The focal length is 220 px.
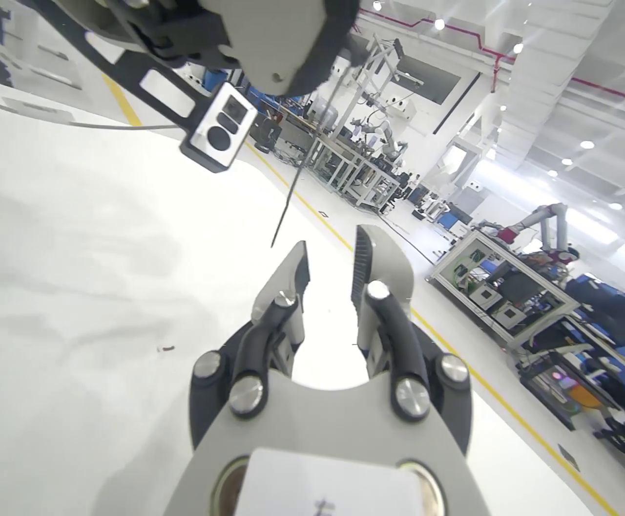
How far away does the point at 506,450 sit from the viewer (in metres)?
0.33

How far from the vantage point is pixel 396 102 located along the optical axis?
541.9cm

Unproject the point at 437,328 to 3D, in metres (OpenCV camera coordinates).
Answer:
(0.988, 0.813, 2.025)

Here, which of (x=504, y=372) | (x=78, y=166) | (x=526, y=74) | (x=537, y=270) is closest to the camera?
(x=78, y=166)

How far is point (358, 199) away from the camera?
13.629ft

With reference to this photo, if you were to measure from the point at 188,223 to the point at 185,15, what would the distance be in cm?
29.6

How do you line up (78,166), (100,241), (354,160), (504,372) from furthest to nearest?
(354,160) > (504,372) > (78,166) > (100,241)

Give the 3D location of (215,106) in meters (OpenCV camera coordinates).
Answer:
(-0.095, -0.110, 0.177)

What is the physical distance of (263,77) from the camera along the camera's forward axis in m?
0.11

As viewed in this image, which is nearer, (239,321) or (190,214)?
(239,321)

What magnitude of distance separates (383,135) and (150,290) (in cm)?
405.9

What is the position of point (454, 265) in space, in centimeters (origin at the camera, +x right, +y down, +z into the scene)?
(168.4, 32.3, 297.1)

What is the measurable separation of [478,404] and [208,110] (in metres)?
0.56

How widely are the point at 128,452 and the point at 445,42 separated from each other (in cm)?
752.1

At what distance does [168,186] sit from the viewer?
364 millimetres

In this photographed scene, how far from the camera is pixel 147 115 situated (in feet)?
6.98

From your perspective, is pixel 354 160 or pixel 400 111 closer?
pixel 354 160

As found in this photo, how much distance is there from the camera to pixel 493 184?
5726 millimetres

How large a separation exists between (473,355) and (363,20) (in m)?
7.35

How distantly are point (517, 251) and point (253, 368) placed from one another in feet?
12.77

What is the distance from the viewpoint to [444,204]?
19.506ft

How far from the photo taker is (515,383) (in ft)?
6.79

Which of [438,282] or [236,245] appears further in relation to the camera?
[438,282]
